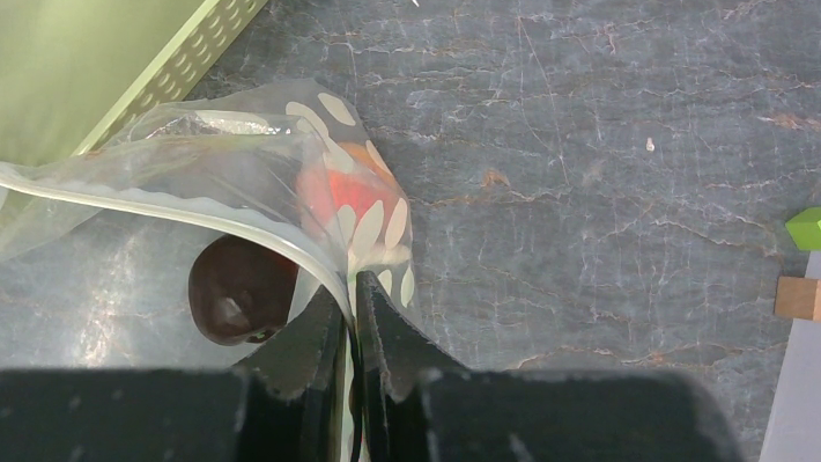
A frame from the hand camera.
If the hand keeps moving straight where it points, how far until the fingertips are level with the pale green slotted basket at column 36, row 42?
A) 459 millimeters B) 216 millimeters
B)
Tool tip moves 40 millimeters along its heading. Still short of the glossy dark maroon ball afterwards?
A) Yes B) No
A)
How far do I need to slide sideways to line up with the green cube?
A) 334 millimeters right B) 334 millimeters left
A)
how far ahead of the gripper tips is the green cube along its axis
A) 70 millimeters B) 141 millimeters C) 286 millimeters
B)
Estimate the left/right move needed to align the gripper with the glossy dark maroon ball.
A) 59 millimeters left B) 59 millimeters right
A)
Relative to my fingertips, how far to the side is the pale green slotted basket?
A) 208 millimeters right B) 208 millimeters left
B)
